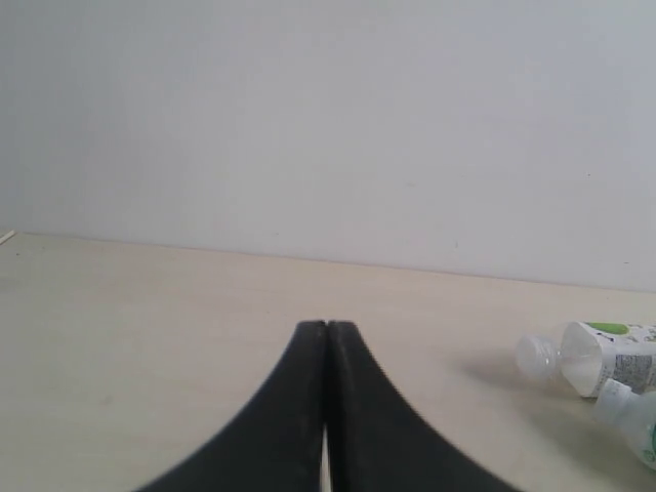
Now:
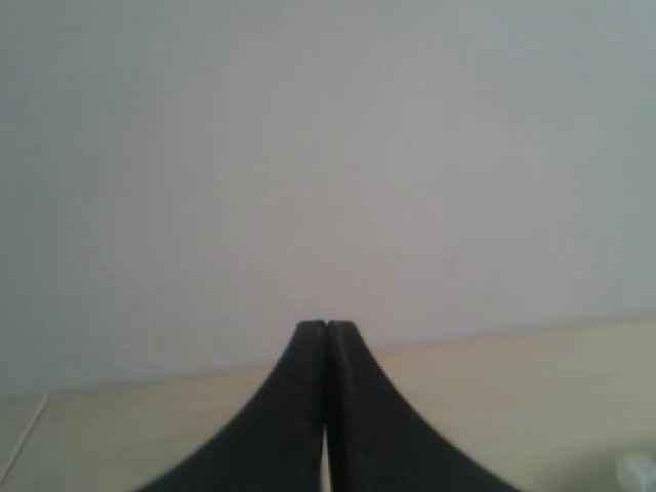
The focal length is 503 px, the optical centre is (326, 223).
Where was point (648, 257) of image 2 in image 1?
[577, 224]
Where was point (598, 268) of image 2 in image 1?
[534, 223]
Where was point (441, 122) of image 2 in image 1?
[435, 46]
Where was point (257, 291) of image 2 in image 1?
[243, 167]
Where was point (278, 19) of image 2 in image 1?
out of view
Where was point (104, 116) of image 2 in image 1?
out of view
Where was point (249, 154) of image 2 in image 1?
[272, 29]
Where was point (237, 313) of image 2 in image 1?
[219, 184]
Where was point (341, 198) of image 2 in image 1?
[338, 94]
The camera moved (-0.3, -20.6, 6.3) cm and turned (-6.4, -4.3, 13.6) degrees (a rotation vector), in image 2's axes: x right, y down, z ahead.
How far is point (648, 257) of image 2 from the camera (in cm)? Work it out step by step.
In image 1: (577, 224)
Lens distortion: small
Corrected for the turn = (577, 224) rotated by (6.4, 4.3, -13.6) degrees = (615, 100)
Parallax in y = 100 - 257 = -157 px
Pixels from centre = 100 - 223 = -123 px
Depth = (focal length × move down - pixels from centre × move ahead) / parallax = (503 × (-20.6) - (-123) × 6.3) / (-157) = (-10361.8 - (-774.9)) / (-157) = -9586.9 / (-157) = 61.1 cm
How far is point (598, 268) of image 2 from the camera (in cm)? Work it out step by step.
In image 1: (534, 223)
Lens distortion: small
Corrected for the turn = (534, 223) rotated by (6.4, 4.3, -13.6) degrees = (569, 110)
Parallax in y = 110 - 268 = -158 px
Pixels from centre = 110 - 223 = -113 px
Depth = (focal length × move down - pixels from centre × move ahead) / parallax = (503 × (-20.6) - (-113) × 6.3) / (-158) = (-10361.8 - (-711.9)) / (-158) = -9649.9 / (-158) = 61.1 cm
